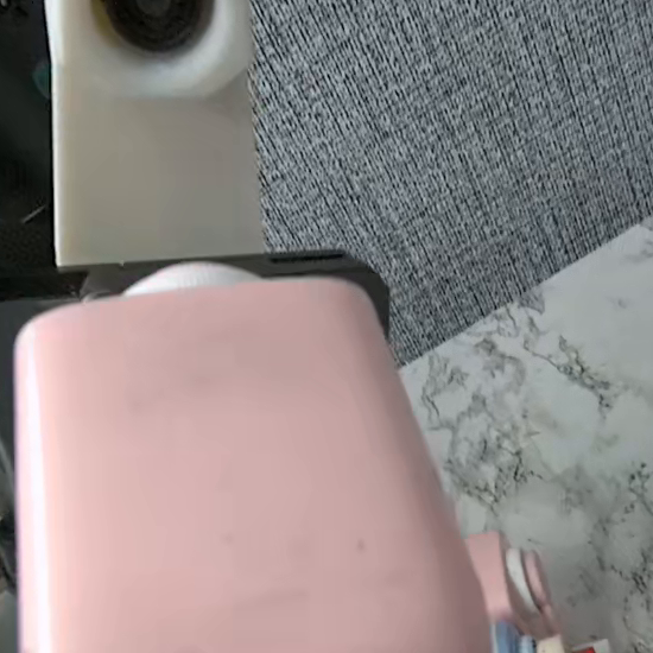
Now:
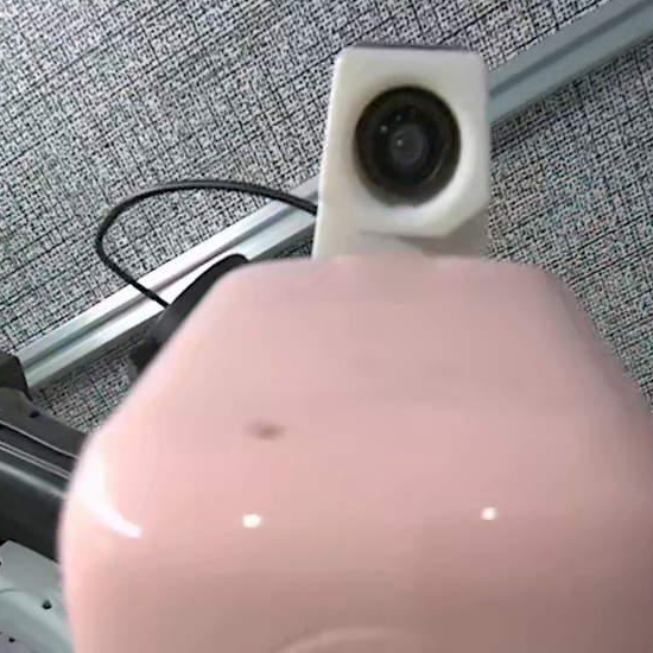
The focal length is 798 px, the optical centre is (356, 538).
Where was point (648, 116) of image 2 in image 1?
out of view
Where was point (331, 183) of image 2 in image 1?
moved
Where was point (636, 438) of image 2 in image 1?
moved
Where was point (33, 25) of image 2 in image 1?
out of view
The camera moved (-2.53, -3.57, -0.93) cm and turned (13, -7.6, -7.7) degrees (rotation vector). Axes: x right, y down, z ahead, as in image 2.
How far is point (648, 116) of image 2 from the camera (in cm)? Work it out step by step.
Same point in image 1: out of view, so can't triangulate
Depth ≈ 62.7 cm
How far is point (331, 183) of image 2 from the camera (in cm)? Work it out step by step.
Same point in image 1: it moved, so can't triangulate
Depth ≈ 15.8 cm
